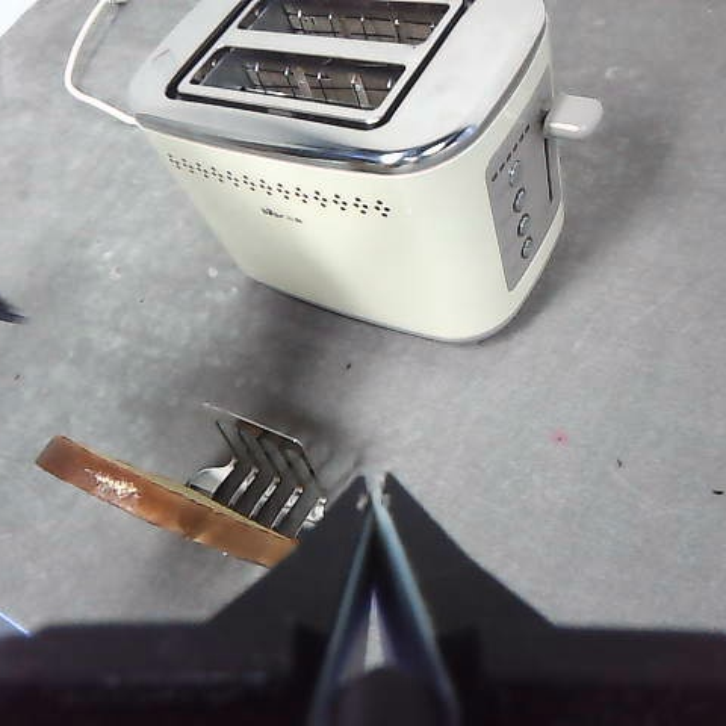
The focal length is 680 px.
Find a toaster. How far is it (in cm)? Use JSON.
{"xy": [360, 144], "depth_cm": 33.6}
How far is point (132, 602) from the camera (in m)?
0.44
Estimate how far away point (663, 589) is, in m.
0.36
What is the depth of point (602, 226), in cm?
49.2
